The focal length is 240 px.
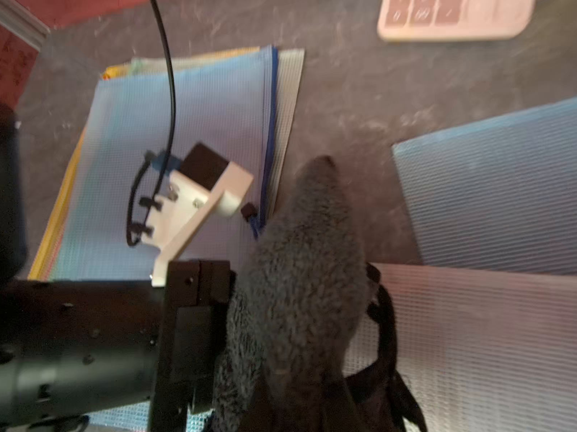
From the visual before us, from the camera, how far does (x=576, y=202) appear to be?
0.490 ft

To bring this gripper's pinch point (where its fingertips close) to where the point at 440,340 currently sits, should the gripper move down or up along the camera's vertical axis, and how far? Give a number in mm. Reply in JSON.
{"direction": "down", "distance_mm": 29}

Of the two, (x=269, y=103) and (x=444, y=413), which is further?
(x=269, y=103)

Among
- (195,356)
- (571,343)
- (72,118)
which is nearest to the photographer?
(195,356)

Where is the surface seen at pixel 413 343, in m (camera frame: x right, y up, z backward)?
(0.087, -0.083, -0.163)

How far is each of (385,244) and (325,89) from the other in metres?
0.154

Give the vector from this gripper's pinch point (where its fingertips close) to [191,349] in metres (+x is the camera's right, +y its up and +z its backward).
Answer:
(-0.049, -0.005, -0.014)

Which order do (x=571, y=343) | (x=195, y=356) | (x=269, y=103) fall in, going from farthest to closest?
1. (x=269, y=103)
2. (x=571, y=343)
3. (x=195, y=356)

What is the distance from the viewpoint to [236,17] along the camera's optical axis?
0.311 meters

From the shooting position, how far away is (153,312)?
12.6 centimetres

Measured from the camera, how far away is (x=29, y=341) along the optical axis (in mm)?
106

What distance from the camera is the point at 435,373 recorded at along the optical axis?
6.10 inches

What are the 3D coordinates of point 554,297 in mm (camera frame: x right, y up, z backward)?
(168, -48, -143)

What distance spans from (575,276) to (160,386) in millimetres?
238

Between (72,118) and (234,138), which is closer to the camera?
(234,138)

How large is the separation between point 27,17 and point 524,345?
786 millimetres

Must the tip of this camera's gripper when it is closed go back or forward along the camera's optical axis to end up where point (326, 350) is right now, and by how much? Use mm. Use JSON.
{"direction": "back", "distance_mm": 26}

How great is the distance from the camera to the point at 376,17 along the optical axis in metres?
0.239

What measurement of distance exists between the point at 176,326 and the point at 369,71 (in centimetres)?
24.6

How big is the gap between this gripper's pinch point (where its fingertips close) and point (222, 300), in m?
0.048

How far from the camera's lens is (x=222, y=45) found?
0.307m

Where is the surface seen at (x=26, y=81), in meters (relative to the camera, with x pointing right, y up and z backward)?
(-0.461, 0.222, -0.456)

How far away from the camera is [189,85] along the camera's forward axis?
12.10 inches

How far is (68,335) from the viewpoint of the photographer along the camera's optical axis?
0.367ft

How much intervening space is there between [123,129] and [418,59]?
13.88 inches

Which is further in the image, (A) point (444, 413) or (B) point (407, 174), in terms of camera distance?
(B) point (407, 174)

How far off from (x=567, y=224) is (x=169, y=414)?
24.7 centimetres
